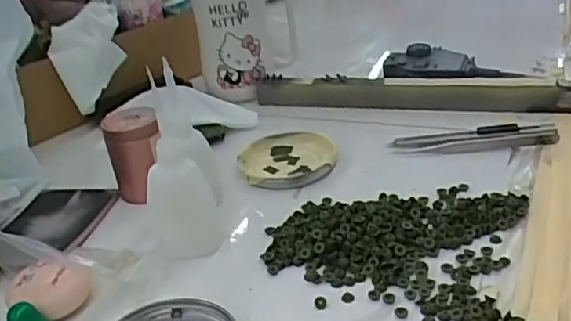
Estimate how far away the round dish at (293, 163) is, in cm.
49.8
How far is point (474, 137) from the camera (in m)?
0.48
